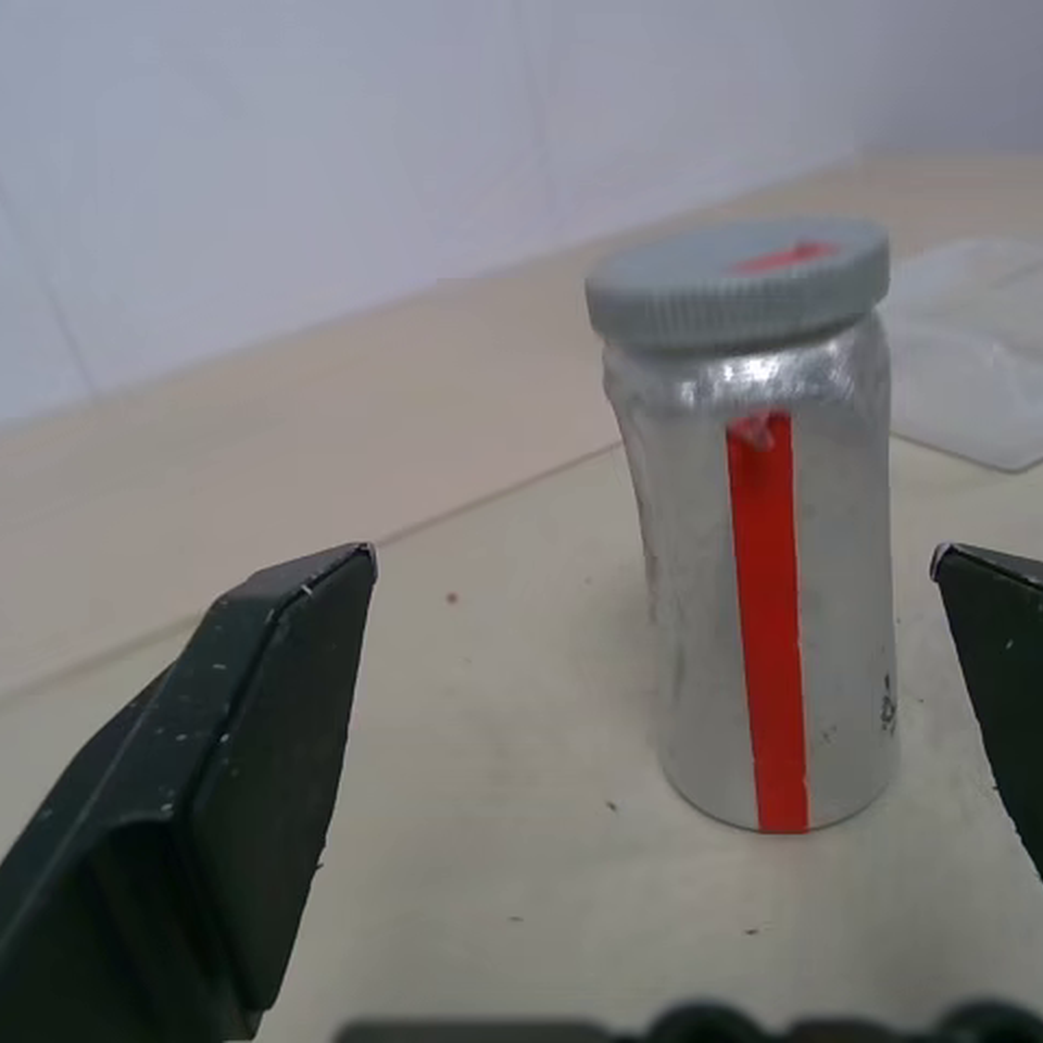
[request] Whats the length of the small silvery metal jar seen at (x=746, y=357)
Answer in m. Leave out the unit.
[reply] 0.117
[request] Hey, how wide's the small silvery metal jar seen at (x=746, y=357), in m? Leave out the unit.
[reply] 0.044
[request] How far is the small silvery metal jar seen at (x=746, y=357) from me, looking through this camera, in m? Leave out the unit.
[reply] 0.131
